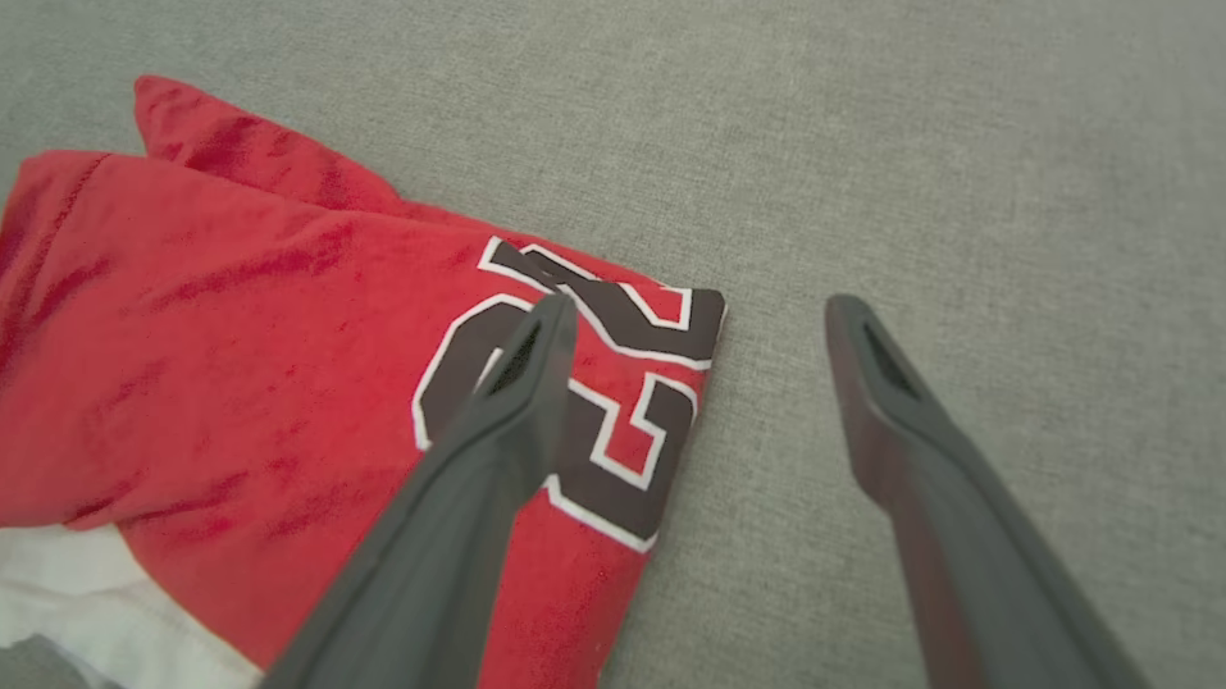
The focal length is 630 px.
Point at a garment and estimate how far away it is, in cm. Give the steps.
Pixel: (233, 319)
Edges: (212, 635), (388, 186)
Span in the image = √((388 - 212)² + (635 - 186)²) = 482 px
Real span ≈ 13.9 cm
Depth = focal length × real span / span in the image = 630 × 13.9 / 482 = 18.2 cm
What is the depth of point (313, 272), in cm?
18.2
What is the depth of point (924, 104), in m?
0.256
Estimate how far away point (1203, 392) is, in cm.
19.1
